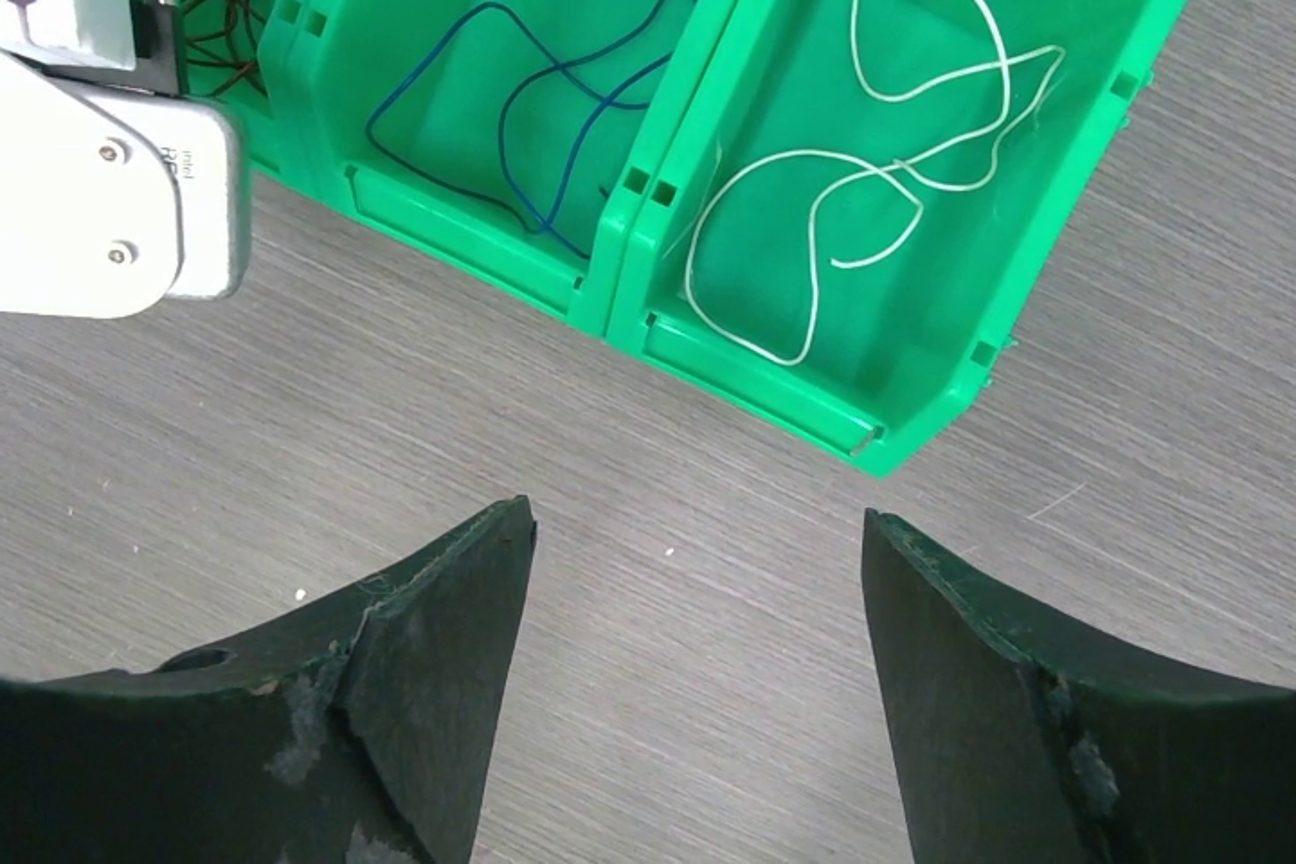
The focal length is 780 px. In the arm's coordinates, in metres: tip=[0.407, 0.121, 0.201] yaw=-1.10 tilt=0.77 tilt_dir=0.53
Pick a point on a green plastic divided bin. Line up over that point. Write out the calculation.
Green plastic divided bin: pixel (918, 314)
Going straight down, the gripper lands at: (726, 426)
Error right in the image ≈ 0.075 m
Error up in the image ≈ 0.047 m
Image right, in the arm's axes = (cos(yaw), sin(yaw)) = (cos(-1.10), sin(-1.10)) = (0.454, -0.891)
Image up, in the arm's axes = (-sin(yaw), cos(yaw)) = (0.891, 0.454)
Move = error right × image right + error up × image up = 0.075 × (0.454, -0.891) + 0.047 × (0.891, 0.454) = (0.076, -0.045) m
New position = tip + move = (0.407, 0.121) + (0.076, -0.045) = (0.483, 0.076) m
Distance to move = √(0.076² + (-0.045)²) = 0.088 m
Lined up before the move (within 0.02 m)? 0.088 ≥ 0.02, so no
